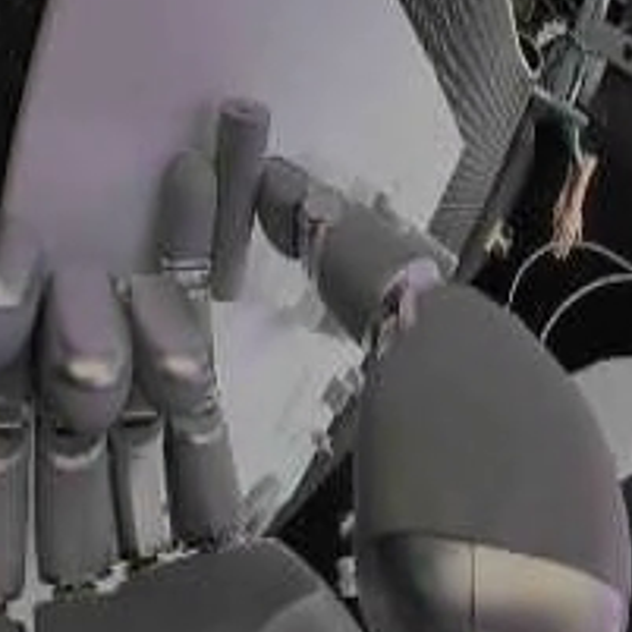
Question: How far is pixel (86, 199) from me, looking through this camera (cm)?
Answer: 9.1

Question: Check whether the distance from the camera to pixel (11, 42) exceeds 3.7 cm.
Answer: yep

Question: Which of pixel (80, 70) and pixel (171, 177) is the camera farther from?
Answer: pixel (171, 177)

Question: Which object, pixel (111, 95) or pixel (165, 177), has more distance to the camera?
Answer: pixel (165, 177)

